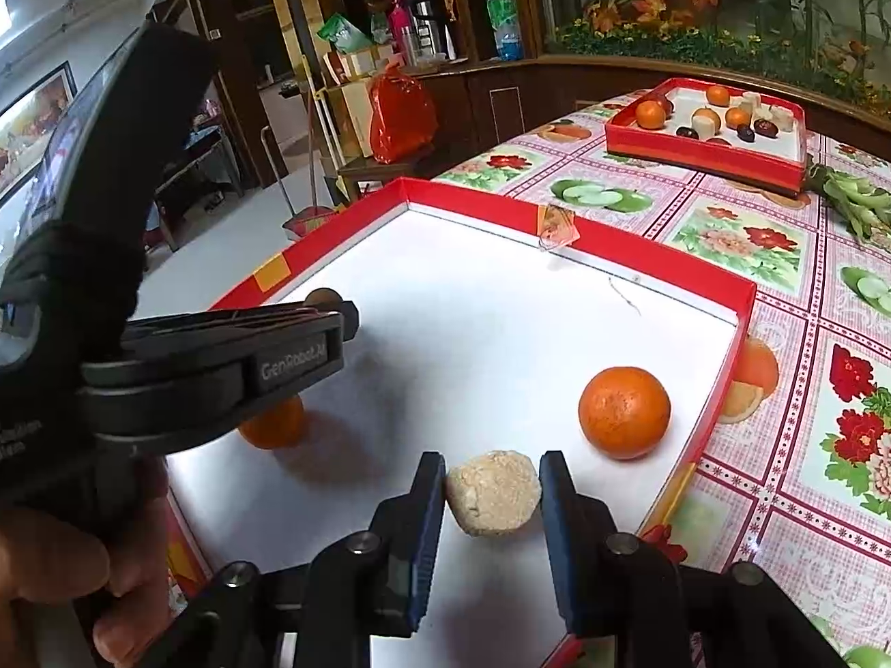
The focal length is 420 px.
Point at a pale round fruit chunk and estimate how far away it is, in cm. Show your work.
Pixel: (492, 493)
Opposite edges: (481, 455), (507, 533)
Size in pixels = sqrt((507 - 481)**2 + (533 - 455)**2) = 82 px
True size ~ 2.3 cm
Depth = focal length * true size / size in pixels = 420 * 2.3 / 82 = 11.8 cm
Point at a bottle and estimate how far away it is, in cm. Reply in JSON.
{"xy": [499, 3], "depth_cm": 100.3}
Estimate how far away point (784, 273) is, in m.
0.217
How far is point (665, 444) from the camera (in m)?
0.154
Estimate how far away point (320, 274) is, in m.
0.272
